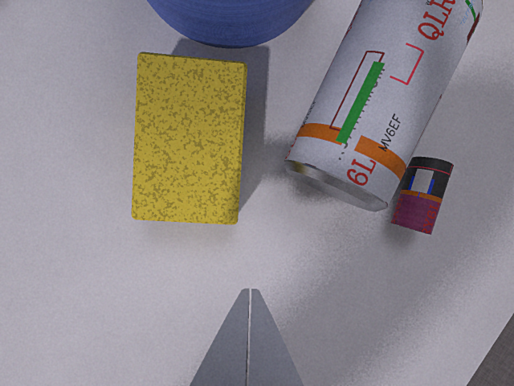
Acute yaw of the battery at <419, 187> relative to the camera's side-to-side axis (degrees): 73
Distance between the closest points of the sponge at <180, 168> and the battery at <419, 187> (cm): 11.1
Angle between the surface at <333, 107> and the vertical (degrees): 41
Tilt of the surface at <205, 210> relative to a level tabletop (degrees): 0
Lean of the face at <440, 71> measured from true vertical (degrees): 64
